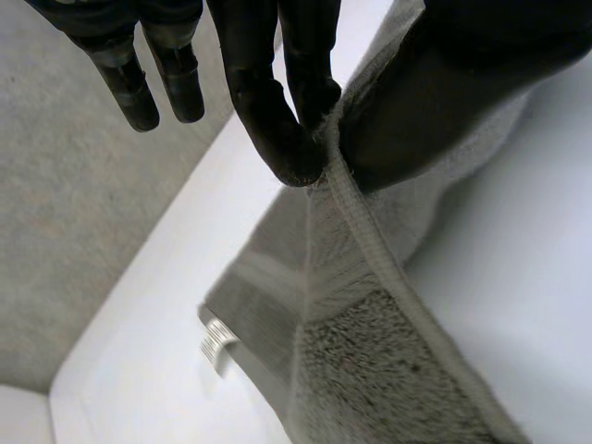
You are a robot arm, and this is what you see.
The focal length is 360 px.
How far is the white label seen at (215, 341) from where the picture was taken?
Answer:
Roughly 38.6 centimetres.
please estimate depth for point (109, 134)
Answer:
Close to 65.9 centimetres.
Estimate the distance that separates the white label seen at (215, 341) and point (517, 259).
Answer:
Close to 29.4 centimetres.
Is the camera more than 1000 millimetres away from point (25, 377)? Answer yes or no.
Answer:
No
